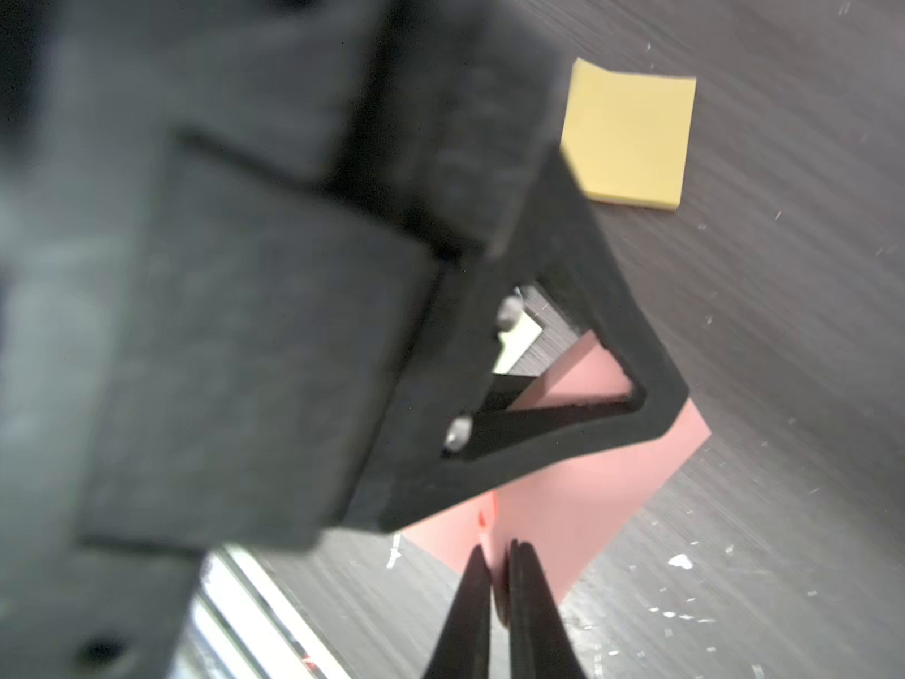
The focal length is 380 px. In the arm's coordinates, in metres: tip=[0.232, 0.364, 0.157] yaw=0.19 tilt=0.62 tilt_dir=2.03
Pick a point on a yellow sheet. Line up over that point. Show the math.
Yellow sheet: pixel (629, 111)
Going straight down, the gripper lands at: (511, 560)
Error right in the picture ≈ 0.048 m
Error up in the picture ≈ 0.200 m
Picture right, in the arm's axes = (cos(yaw), sin(yaw)) = (cos(0.19), sin(0.19)) = (0.982, 0.189)
Picture up, in the arm's axes = (-sin(yaw), cos(yaw)) = (-0.189, 0.982)
Move = error right * picture right + error up * picture up = 0.048 * (0.982, 0.189) + 0.200 * (-0.189, 0.982) = (0.009, 0.205) m
New position = tip + move = (0.232, 0.364) + (0.009, 0.205) = (0.241, 0.569) m
Distance to move = sqrt(0.009^2 + 0.205^2) = 0.205 m
Lined up already (within 0.02 m)? 0.205 >= 0.02, so no
